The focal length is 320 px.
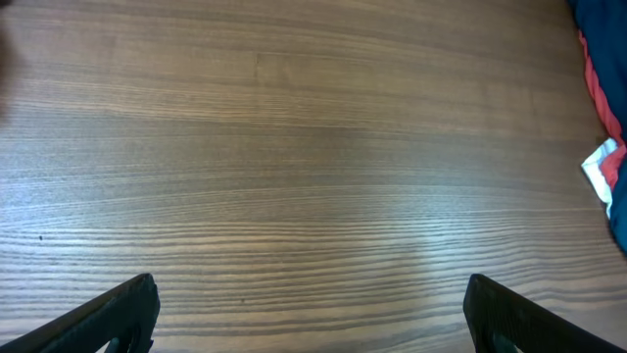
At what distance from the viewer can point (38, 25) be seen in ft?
1.120

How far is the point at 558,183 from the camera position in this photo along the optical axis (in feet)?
1.682

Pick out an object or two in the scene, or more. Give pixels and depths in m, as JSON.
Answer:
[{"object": "small white label", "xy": [600, 161], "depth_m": 0.553}]

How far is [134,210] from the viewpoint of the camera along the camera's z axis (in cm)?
31.8

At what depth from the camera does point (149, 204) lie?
32.4 cm

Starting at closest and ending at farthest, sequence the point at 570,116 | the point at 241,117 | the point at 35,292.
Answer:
the point at 35,292
the point at 241,117
the point at 570,116

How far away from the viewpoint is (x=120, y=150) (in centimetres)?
33.0

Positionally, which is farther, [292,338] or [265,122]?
[265,122]

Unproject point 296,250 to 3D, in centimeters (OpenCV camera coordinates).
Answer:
(-2.0, 8.2, 35.6)

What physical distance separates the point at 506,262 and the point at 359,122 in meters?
0.282

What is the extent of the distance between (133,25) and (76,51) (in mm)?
69

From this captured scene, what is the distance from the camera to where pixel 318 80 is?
0.429 meters

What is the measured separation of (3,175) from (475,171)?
55.6 cm

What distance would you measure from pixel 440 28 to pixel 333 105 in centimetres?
26.4

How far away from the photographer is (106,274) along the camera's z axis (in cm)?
29.6

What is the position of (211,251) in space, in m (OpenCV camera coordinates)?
(-0.107, 0.077, 0.329)

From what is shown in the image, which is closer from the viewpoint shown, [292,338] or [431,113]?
[292,338]

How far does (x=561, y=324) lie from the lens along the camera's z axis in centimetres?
6.4
